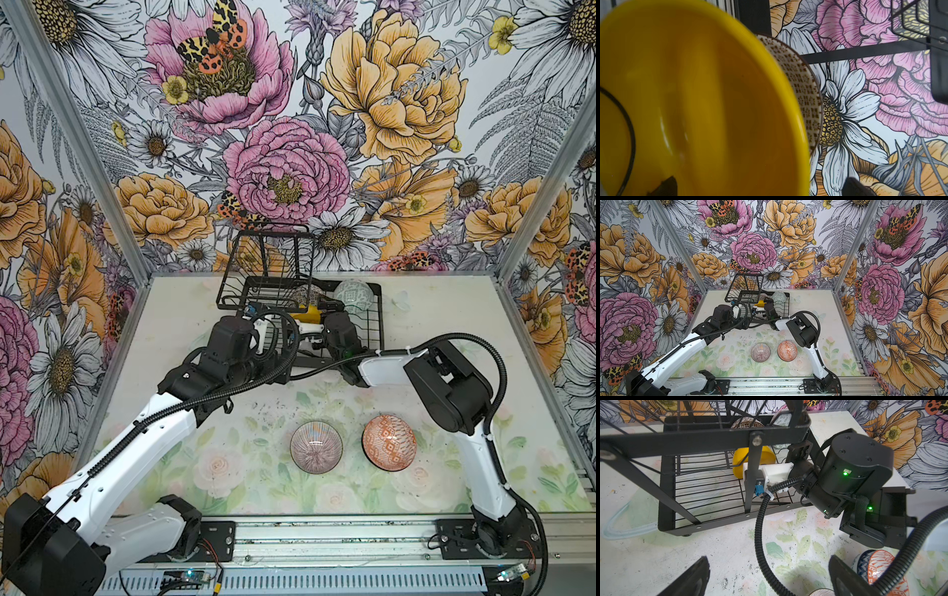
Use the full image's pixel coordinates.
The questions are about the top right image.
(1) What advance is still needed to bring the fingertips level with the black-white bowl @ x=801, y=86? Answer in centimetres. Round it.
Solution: 5
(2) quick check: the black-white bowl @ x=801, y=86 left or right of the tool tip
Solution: right
